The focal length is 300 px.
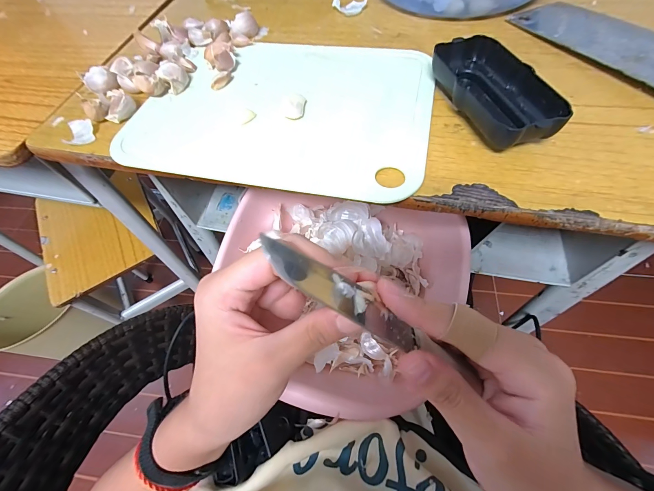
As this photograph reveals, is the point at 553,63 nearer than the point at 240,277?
No

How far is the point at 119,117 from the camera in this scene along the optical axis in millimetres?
259

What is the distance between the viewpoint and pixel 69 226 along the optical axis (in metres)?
0.65

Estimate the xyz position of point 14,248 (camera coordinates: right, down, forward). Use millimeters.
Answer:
(-905, 10, 860)

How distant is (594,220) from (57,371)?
0.48 meters

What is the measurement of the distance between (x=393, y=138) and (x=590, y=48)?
7.87 inches

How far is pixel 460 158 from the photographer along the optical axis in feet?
0.69

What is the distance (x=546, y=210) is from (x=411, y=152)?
93 mm

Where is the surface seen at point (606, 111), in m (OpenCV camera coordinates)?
(0.213, -0.102, 0.226)

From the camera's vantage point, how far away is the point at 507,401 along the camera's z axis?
5.03 inches

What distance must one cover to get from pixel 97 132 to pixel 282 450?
0.30 metres

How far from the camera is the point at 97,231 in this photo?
63.4 centimetres

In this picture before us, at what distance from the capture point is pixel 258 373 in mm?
133

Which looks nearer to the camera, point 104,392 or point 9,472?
point 9,472

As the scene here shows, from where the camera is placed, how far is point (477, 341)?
0.12 m

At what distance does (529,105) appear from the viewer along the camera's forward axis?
21.4cm

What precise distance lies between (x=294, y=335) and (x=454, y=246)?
17.8 centimetres

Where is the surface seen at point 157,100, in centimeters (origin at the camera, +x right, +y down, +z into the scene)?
(-15.4, -13.1, 26.9)

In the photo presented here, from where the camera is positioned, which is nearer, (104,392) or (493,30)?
(493,30)

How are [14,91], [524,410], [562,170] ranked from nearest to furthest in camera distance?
[524,410], [562,170], [14,91]

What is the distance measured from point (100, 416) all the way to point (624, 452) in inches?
20.38

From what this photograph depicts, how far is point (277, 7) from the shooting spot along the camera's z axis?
359 millimetres

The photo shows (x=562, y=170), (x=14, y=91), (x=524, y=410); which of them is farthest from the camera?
(x=14, y=91)
